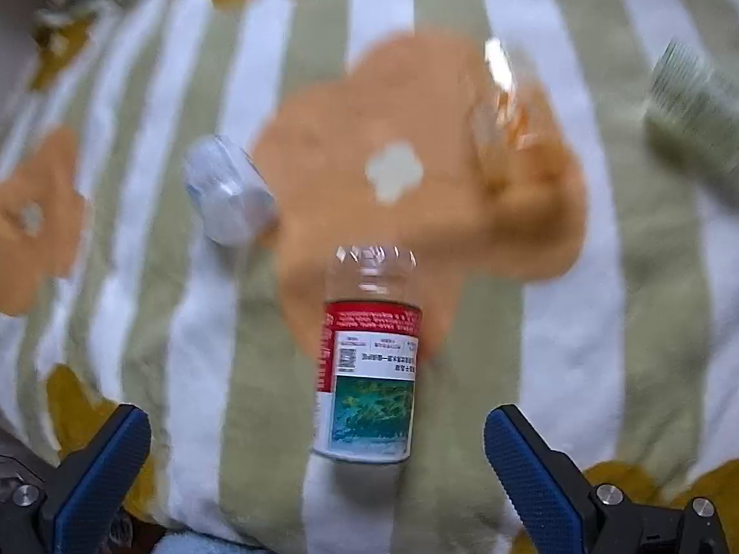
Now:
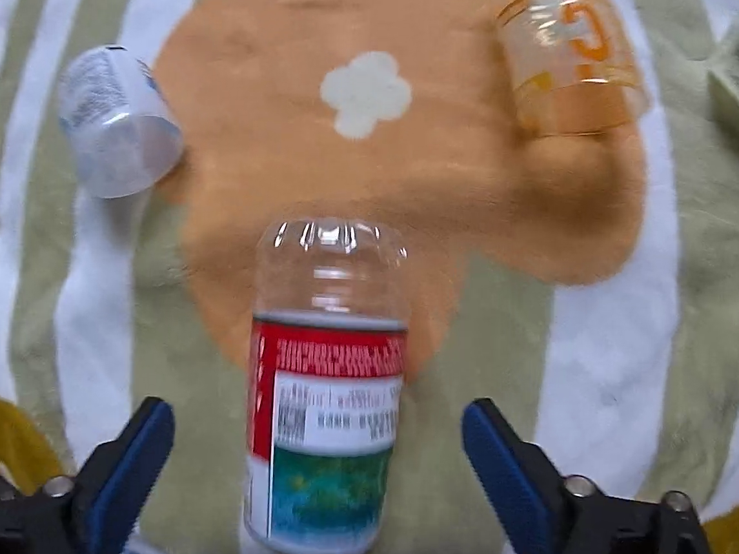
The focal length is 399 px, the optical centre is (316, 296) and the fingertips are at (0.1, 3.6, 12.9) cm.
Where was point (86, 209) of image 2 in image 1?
[200, 254]
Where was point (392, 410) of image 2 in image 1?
[410, 358]
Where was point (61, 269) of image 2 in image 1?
[176, 297]
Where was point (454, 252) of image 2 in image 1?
[454, 269]
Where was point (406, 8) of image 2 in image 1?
[418, 107]
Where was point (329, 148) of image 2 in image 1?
[371, 210]
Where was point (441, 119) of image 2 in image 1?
[442, 184]
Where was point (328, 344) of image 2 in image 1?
[369, 313]
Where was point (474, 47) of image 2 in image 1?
[462, 130]
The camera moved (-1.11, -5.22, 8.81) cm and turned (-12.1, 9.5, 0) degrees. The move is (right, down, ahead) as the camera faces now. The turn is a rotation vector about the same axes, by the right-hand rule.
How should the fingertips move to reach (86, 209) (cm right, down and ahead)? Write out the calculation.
In image 1: (200, 254)
Lens distortion: too large to triangulate
Depth by eye ≈ 22.5 cm
Right of the camera ≈ -15.0 cm
Down from the camera ≈ -5.7 cm
From the fingertips = (right, down, depth) − fingertips = (-15.0, -5.7, 22.5) − (0.1, 3.6, 12.9) = (-15.1, -9.3, 9.6) cm
If I closed now, would that point be between the fingertips? no
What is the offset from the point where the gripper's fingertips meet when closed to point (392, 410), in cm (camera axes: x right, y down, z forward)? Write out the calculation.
In image 1: (410, 358)
Lens distortion: small
With the camera's turn undone = (410, 358) rotated by (12.1, -9.5, 0) degrees = (341, 273)
Shift in y = 273 − 410 = -137 px
Pixels from centre = 273 − 296 = -23 px
Depth = (focal length × move down − pixels from centre × move ahead) / shift = (399 × (-5.22) − (-23) × 8.81) / (-137) = (-2082.78 − (-202.63)) / (-137) = -1880.15 / (-137) = 13.7 cm
Right of the camera ≈ 2.7 cm
Down from the camera ≈ 4.1 cm
From the fingertips = (right, down, depth) − fingertips = (2.7, 4.1, 13.7) − (0.1, 3.6, 12.9) = (2.6, 0.5, 0.8) cm
If I closed now, would that point be between the fingertips? maybe
